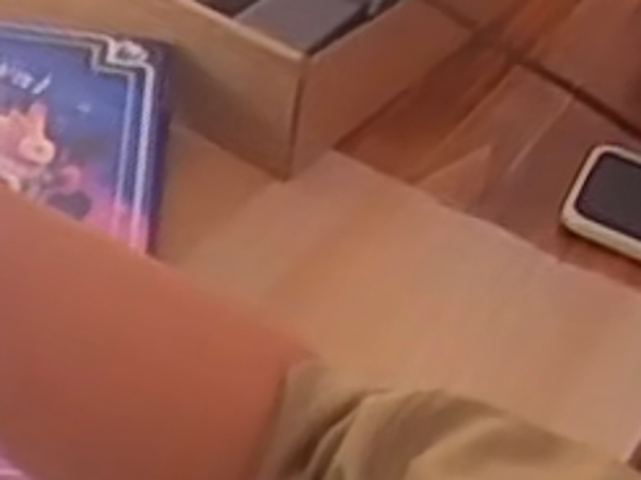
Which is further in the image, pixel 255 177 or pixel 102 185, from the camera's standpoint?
pixel 255 177

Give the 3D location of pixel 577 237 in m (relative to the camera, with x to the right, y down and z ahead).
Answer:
(0.128, -0.002, 0.794)

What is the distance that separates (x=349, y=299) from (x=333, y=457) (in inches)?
12.30

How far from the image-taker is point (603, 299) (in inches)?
30.44

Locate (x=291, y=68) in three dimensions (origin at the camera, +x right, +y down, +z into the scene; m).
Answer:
(-0.014, -0.084, 0.759)

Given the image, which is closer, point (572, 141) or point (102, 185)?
point (102, 185)

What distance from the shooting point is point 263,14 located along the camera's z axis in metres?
0.837

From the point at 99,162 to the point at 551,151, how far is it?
23.6 centimetres

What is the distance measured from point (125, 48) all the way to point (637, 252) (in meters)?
0.278

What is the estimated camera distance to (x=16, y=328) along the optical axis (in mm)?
457

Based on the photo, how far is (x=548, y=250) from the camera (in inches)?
31.21

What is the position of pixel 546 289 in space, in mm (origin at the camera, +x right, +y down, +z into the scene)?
(111, 24, 781)

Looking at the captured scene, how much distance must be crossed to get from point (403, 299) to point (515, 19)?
0.644ft

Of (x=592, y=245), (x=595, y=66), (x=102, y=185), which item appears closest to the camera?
(x=102, y=185)

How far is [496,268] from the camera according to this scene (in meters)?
0.788

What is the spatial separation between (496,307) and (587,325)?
4.4 cm

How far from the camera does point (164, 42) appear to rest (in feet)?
2.639

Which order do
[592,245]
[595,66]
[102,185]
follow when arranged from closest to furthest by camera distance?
[102,185], [592,245], [595,66]

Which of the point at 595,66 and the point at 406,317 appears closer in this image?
the point at 406,317

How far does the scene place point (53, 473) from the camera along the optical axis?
19.24 inches

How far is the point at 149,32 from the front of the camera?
802mm

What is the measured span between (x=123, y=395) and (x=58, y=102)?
314 millimetres

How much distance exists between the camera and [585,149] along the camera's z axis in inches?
32.04
